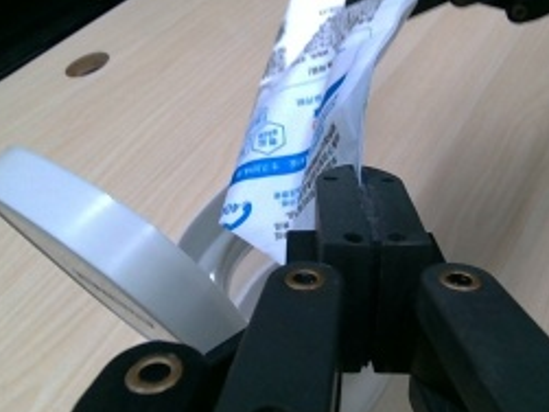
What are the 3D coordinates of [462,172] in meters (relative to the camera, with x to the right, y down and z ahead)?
(0.128, -0.023, 0.311)

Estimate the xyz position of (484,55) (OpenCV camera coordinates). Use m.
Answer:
(0.181, -0.130, 0.393)

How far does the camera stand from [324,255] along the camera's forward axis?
0.285ft

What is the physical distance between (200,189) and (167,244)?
271 mm

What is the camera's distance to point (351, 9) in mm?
173

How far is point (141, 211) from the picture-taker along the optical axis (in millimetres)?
360

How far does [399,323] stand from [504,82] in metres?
0.343

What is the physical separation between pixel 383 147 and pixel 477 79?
0.355 feet

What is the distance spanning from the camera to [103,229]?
0.091 meters

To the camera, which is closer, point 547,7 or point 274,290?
point 274,290

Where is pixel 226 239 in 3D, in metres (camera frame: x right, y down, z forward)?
(-0.020, 0.014, 0.203)

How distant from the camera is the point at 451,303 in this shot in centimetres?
6.9

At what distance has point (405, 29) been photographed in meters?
0.449

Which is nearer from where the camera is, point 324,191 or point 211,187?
point 324,191

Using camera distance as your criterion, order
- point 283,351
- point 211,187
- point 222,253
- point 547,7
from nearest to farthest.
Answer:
point 283,351
point 547,7
point 222,253
point 211,187

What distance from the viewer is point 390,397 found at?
0.744ft

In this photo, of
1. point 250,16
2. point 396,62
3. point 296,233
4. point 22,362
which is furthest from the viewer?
point 250,16

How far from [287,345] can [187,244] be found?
0.434 ft

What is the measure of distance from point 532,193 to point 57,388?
30.4 centimetres

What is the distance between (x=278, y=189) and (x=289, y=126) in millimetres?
22

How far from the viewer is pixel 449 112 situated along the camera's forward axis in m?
0.355

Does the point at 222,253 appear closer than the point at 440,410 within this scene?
No

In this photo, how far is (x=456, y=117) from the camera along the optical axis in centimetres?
34.9
